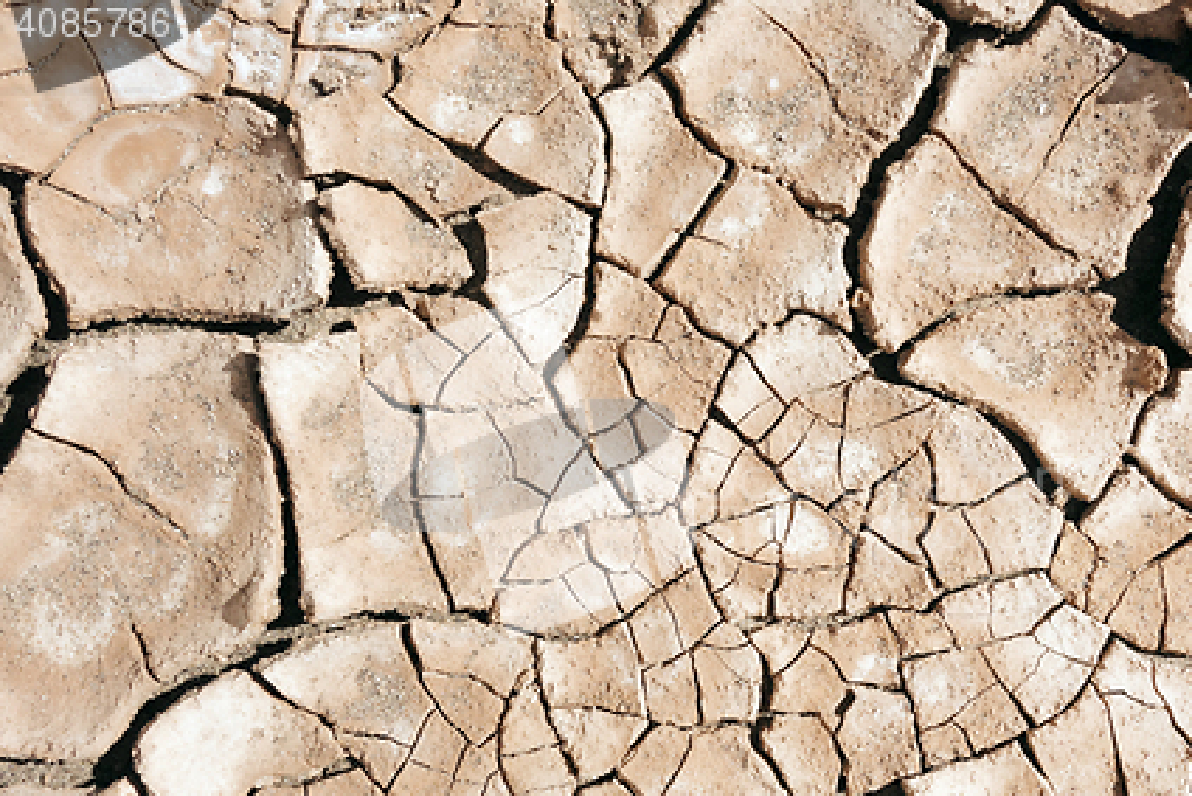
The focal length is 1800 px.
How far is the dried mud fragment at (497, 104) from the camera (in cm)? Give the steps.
Endpoints: (402, 59), (605, 161)
True size ≈ 9.2 cm
Size in pixels = √((605 − 402)² + (161 − 59)²) = 227 px
Distance from the camera = focal length × true size ÷ size in pixels = 1800 × 9.2 ÷ 227 = 73.0 cm
